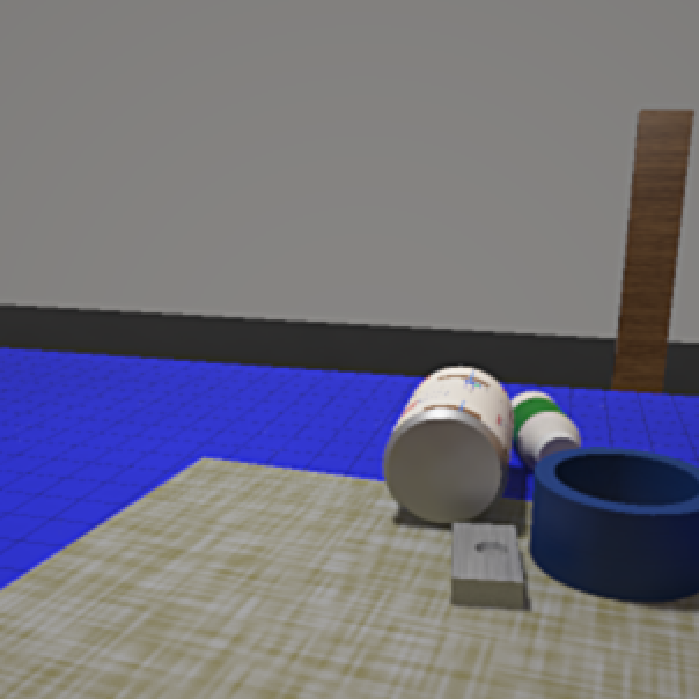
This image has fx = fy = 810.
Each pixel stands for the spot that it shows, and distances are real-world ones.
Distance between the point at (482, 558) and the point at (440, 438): 3.2 inches
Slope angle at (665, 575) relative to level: 90 deg
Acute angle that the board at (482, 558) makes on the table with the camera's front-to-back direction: 7 deg
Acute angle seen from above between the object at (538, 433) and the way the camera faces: 0 deg
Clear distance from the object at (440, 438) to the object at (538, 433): 0.3 inches
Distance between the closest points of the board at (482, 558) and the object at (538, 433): 3.9 inches
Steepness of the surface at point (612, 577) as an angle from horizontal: 90 deg
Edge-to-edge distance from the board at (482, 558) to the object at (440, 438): 0.7 inches
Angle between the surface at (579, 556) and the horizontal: 90 deg
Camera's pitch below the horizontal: 13 deg
